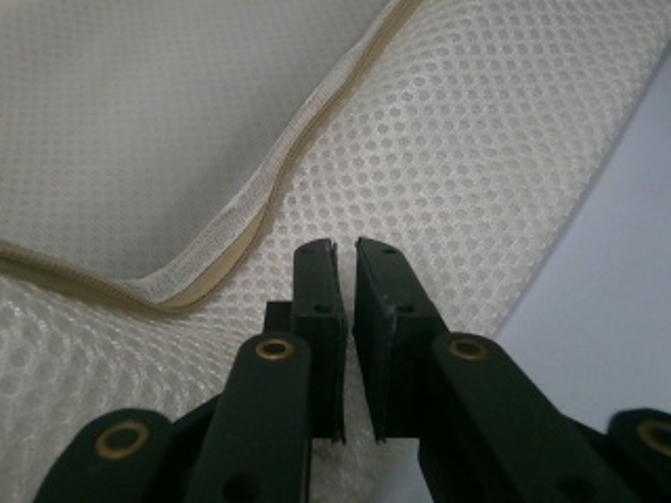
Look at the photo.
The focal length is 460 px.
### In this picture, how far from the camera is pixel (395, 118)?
roughly 4.2 in

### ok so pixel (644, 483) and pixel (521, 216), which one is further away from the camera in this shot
pixel (521, 216)

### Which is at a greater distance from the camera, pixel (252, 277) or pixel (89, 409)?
pixel (252, 277)

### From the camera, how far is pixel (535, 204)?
roughly 4.3 in

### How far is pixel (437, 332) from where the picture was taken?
roughly 2.9 in

